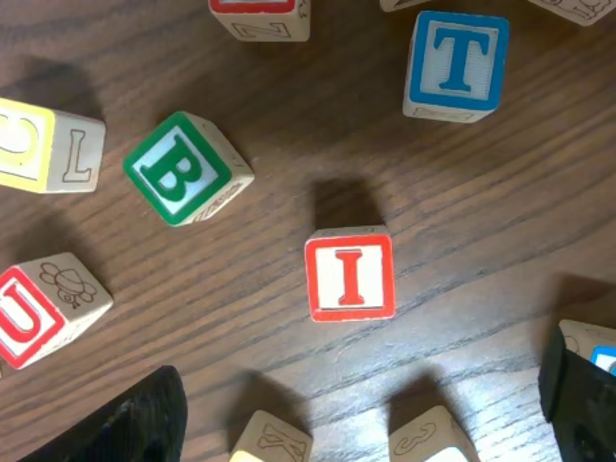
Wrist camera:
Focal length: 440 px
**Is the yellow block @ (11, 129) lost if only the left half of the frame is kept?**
No.

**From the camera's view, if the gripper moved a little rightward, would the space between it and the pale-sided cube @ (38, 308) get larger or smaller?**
Larger.

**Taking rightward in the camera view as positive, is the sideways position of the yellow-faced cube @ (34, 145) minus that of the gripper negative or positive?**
Negative.

